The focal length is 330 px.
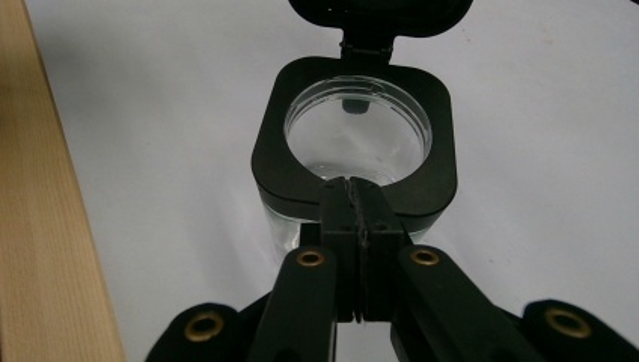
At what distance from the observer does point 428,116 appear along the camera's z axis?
0.125 metres

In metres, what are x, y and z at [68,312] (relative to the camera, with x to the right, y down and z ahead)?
(-0.126, 0.067, 0.164)

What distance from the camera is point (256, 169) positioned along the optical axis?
11.2 centimetres

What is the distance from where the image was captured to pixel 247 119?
230mm

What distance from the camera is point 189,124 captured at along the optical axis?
22.7 cm

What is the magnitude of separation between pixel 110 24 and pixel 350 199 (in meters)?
0.295

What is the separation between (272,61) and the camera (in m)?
0.263

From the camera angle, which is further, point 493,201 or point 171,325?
point 493,201

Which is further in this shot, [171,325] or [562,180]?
[562,180]

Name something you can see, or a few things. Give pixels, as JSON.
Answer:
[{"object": "collar", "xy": [354, 136]}]

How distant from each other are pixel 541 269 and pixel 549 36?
0.223m

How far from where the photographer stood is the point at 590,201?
0.680 ft

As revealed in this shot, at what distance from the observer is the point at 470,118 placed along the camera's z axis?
23.9 cm

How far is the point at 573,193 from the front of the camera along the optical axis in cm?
21.0

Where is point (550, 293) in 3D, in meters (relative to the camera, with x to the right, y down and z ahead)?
(0.126, 0.061, 0.177)

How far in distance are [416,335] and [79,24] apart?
0.346 m

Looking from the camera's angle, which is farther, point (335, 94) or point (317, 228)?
point (335, 94)

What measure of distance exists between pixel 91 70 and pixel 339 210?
260mm
